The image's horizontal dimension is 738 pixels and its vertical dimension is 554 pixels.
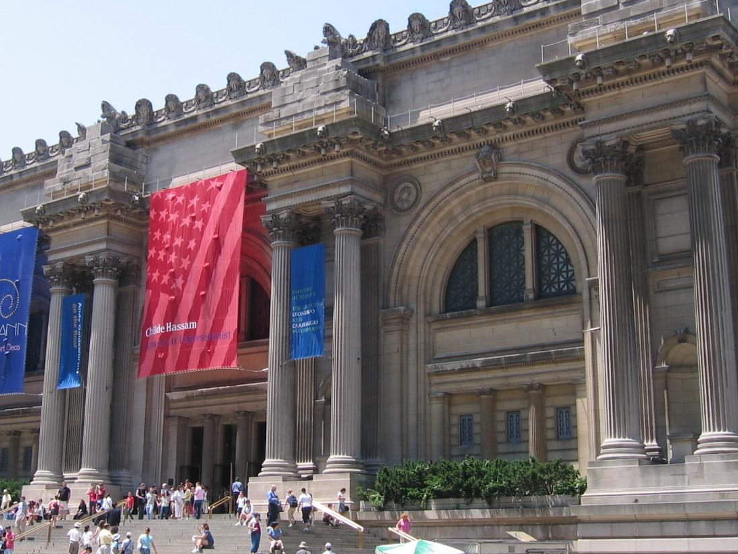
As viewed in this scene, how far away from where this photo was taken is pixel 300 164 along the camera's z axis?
38.4 metres

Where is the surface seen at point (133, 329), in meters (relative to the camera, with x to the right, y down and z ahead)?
(-9.38, 2.09, 44.77)

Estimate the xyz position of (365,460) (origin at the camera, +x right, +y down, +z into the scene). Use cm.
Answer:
(-11, 585, 3636)

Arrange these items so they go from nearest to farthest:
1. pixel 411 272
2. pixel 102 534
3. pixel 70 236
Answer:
pixel 102 534 < pixel 411 272 < pixel 70 236

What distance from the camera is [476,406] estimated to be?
36.4m

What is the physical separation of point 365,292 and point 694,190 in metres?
12.2

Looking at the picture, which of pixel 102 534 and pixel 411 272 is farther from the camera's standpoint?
pixel 411 272

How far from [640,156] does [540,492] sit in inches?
388

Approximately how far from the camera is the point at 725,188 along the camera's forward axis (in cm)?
3103

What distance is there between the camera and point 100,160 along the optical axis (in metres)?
45.3

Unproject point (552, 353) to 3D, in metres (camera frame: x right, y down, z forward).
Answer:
(5.47, 2.26, 34.10)

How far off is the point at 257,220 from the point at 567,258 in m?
12.9

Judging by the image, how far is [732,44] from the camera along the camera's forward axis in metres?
30.0

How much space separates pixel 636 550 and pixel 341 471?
32.4 ft

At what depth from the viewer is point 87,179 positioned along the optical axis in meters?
45.1

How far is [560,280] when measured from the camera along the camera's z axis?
35.4 metres

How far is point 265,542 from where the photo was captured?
102 feet

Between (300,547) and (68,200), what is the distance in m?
21.9

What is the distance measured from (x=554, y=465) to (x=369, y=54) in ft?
54.0

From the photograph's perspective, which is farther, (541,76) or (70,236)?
(70,236)

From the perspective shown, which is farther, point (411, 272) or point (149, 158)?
point (149, 158)

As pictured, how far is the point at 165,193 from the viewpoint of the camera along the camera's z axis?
140 feet

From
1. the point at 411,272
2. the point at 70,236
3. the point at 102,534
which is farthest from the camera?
the point at 70,236
